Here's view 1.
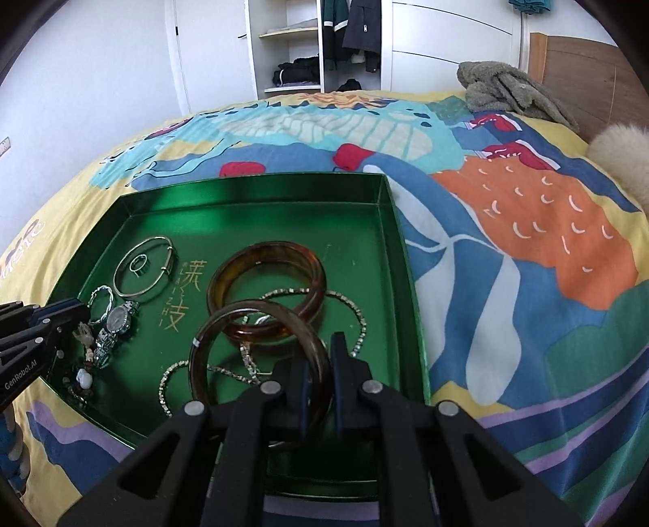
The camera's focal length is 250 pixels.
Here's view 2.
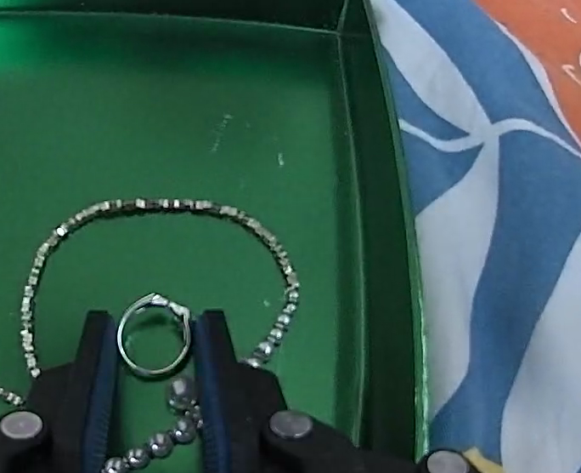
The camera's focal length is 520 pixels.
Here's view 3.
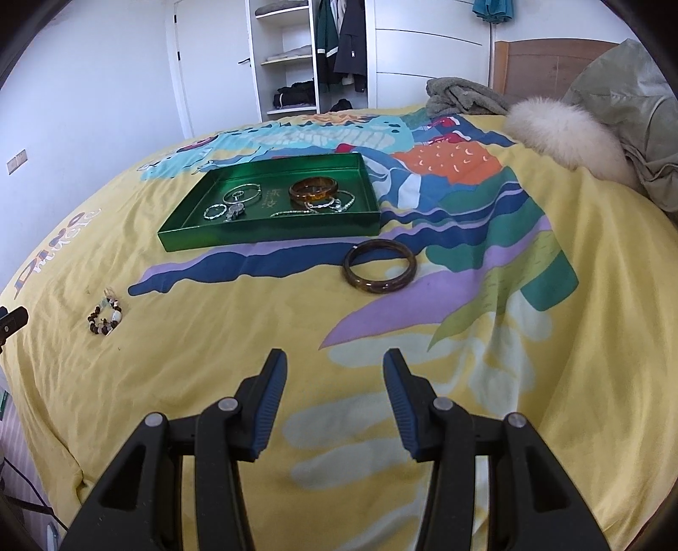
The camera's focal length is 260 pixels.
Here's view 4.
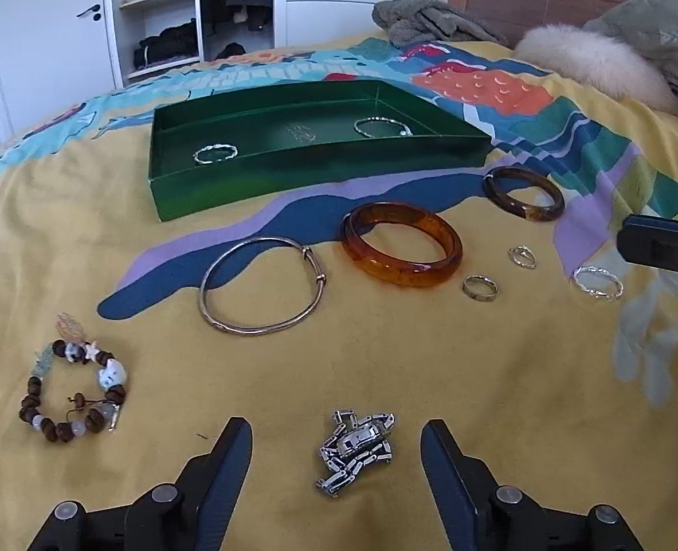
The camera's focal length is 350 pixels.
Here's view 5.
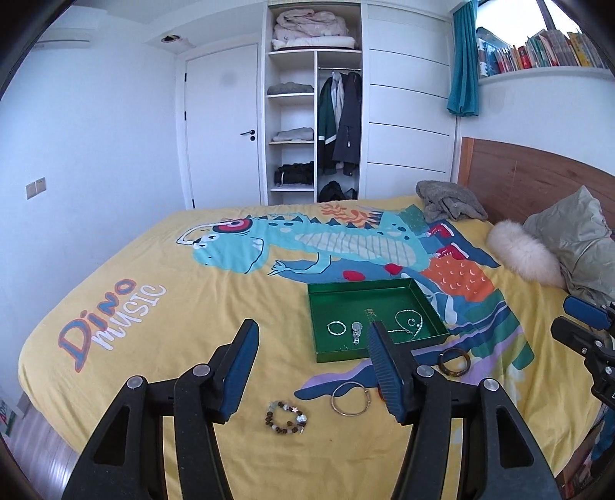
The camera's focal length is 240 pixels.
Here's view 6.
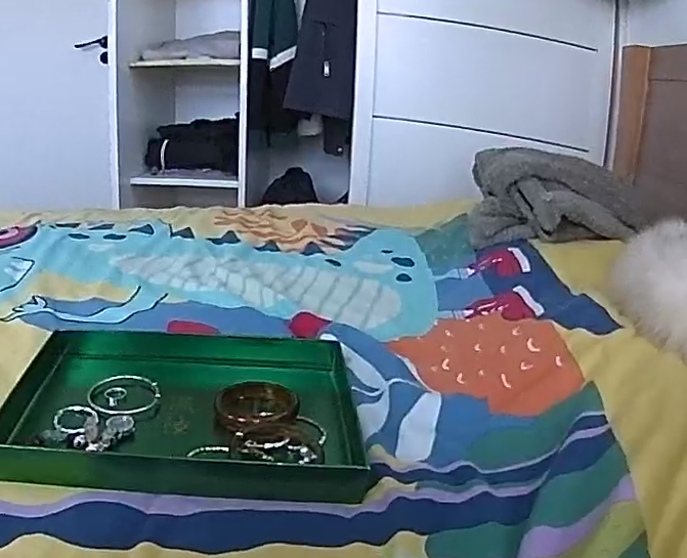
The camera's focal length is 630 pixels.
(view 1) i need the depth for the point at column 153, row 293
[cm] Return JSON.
{"value_cm": 16.1}
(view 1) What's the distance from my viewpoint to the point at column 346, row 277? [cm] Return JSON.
{"value_cm": 16.6}
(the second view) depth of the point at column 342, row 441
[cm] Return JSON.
{"value_cm": 8.1}
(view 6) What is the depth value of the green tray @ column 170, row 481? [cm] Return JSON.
{"value_cm": 42.8}
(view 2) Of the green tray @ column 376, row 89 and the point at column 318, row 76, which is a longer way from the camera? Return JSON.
{"value": "point at column 318, row 76"}
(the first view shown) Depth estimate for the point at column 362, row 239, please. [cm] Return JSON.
{"value_cm": 18.9}
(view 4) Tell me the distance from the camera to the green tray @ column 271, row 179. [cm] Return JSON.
{"value_cm": 24.6}
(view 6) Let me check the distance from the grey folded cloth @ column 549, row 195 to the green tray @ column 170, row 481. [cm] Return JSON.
{"value_cm": 74.5}
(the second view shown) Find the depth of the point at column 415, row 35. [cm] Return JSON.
{"value_cm": 18.9}
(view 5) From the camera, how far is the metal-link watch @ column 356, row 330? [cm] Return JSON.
{"value_cm": 49.8}
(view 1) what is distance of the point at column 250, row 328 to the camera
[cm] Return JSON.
{"value_cm": 12.2}
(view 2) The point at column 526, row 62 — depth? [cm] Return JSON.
{"value_cm": 17.5}
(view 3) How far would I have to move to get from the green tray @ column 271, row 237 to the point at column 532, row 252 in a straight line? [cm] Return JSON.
{"value_cm": 29.2}
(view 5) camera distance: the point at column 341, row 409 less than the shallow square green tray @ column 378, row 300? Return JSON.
{"value": true}
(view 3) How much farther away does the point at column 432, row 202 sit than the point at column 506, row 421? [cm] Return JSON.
{"value_cm": 26.4}
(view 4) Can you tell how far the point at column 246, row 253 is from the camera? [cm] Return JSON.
{"value_cm": 20.3}
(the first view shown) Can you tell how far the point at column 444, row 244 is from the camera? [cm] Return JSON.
{"value_cm": 15.9}
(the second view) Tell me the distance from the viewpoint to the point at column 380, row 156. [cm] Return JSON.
{"value_cm": 14.5}
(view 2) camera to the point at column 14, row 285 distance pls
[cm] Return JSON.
{"value_cm": 12.8}
